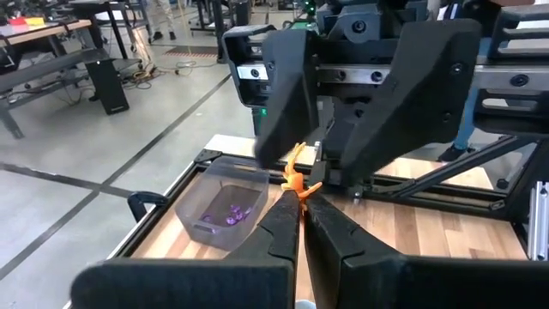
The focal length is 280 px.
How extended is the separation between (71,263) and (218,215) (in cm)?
144.2

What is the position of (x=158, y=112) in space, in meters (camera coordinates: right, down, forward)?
(-1.292, -0.481, 3.033)

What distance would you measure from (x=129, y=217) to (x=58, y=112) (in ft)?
7.247

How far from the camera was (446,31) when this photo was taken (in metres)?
0.111

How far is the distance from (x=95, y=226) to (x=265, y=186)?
63.51 inches

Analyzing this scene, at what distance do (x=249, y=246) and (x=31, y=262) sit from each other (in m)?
2.111

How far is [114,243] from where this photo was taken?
64.06 inches

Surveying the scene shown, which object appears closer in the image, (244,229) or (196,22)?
(244,229)

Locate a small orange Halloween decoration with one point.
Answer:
(295, 177)

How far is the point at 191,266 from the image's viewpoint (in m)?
0.035

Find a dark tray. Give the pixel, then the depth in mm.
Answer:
(225, 206), 642 mm

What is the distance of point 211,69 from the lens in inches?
162.00

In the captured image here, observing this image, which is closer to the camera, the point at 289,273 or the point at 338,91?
the point at 289,273

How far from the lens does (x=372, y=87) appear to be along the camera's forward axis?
16.2cm

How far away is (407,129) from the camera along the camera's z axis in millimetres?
125

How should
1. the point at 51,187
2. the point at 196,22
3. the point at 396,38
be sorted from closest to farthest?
1. the point at 396,38
2. the point at 51,187
3. the point at 196,22

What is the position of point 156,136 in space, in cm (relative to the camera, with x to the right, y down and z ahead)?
(-113.3, -19.6, 262.4)

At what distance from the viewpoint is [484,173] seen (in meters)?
0.682

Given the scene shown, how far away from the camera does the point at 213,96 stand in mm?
3307
